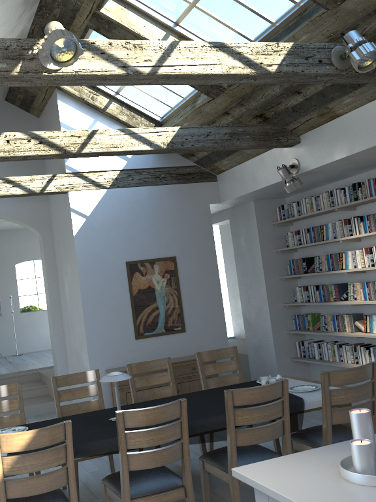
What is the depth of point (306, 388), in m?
4.681
